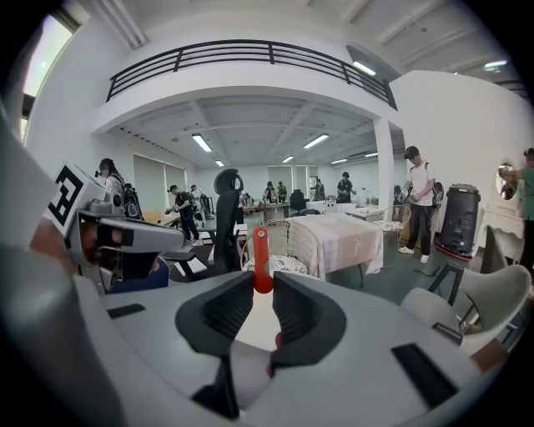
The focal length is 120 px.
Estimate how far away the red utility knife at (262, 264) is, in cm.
8.8
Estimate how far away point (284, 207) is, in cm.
400.0
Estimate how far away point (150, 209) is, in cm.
293.6
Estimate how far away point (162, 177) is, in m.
3.50
